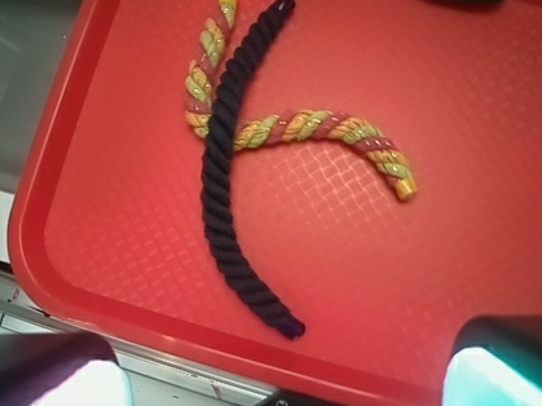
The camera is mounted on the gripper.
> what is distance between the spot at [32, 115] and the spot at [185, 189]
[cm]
About 12.8cm.
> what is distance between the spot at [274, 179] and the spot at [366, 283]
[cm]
About 8.7cm.
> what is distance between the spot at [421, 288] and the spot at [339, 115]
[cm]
About 11.8cm.
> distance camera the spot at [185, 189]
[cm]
About 27.8cm.
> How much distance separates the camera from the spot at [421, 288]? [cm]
About 26.0cm.
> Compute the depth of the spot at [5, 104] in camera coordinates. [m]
About 0.302m.
